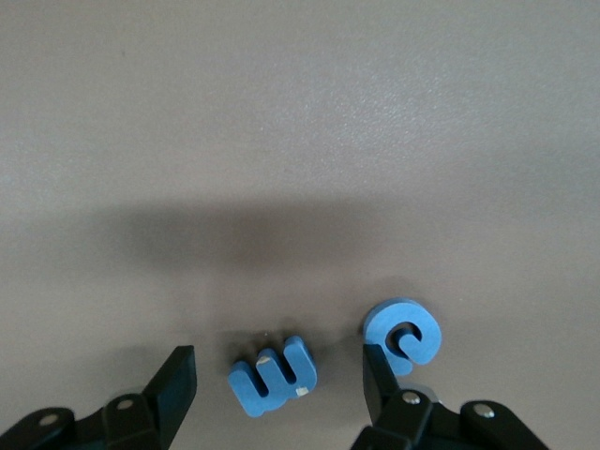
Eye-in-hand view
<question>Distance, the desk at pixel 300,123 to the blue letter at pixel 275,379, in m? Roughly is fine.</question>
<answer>Best guess: 0.11m.</answer>
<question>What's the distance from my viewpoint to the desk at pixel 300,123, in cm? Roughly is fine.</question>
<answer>About 15cm.</answer>
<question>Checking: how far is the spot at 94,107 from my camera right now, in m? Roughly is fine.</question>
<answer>I'd estimate 0.15m.</answer>
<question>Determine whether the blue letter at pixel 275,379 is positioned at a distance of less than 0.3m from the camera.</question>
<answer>Yes</answer>
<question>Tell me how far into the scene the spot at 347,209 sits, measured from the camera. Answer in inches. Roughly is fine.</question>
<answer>Roughly 6in.</answer>
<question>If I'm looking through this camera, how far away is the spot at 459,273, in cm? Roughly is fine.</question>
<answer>The depth is 15cm.</answer>
